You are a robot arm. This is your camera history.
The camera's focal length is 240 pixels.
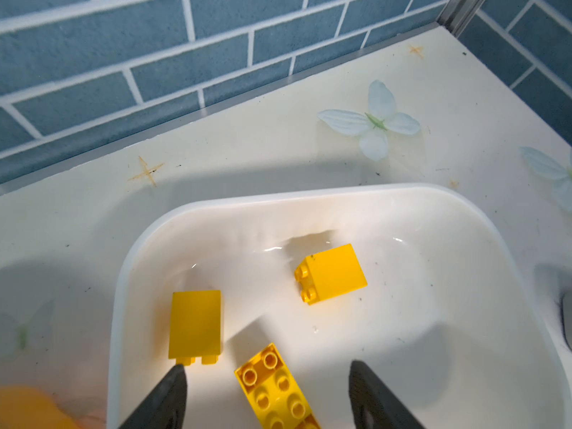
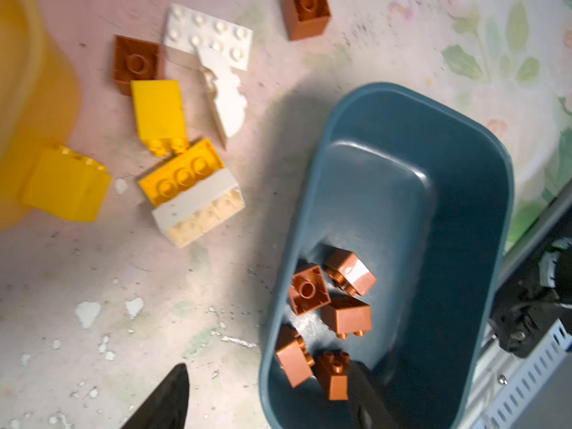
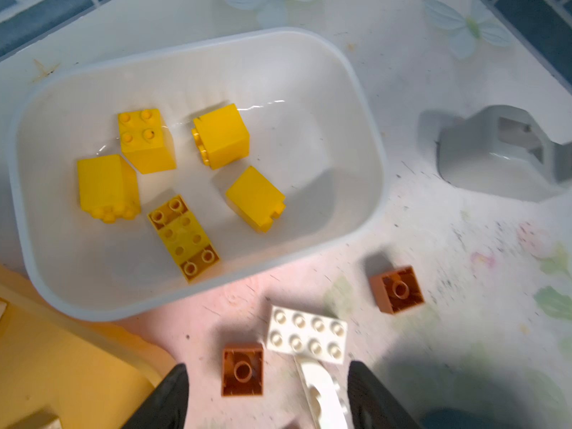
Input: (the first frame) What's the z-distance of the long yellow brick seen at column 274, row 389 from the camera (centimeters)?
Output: 14.8
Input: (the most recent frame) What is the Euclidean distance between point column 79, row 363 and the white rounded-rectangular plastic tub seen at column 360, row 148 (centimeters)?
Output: 27.3
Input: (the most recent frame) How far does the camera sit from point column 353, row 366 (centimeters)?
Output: 8.7
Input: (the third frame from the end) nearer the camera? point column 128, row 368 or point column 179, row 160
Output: point column 128, row 368
